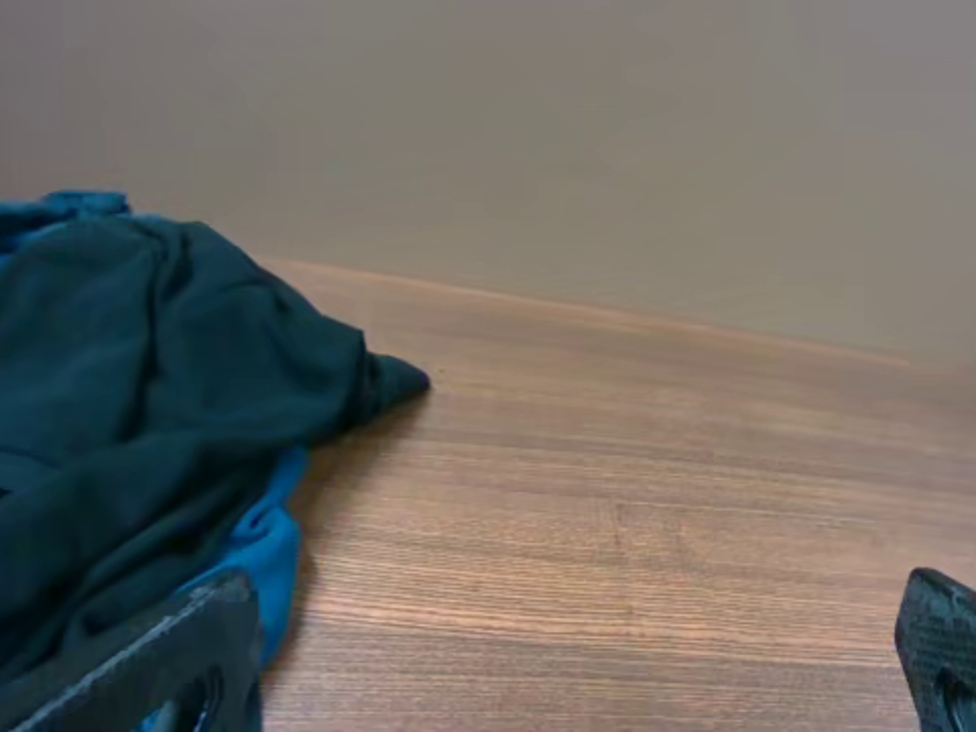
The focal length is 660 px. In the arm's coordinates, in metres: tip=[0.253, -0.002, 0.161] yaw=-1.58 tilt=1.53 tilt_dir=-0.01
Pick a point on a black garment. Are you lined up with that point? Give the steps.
Black garment: pixel (151, 367)
Spot straight below the gripper: below the image
Error right in the image: about -0.179 m
Error up in the image: about 0.190 m
Image right, in the arm's axes = (cos(yaw), sin(yaw)) = (cos(-1.58), sin(-1.58)) = (-0.009, -1.000)
Image up, in the arm's axes = (-sin(yaw), cos(yaw)) = (1.000, -0.009)
Move = error right * image right + error up * image up = -0.179 * (-0.009, -1.000) + 0.190 * (1.000, -0.009) = (0.192, 0.177) m
Goal = tip + move = (0.253, -0.002) + (0.192, 0.177) = (0.445, 0.175) m
Length of the move = sqrt(0.192^2 + 0.177^2) = 0.261 m
Lined up (within 0.02 m)? 0.261 >= 0.02, so no
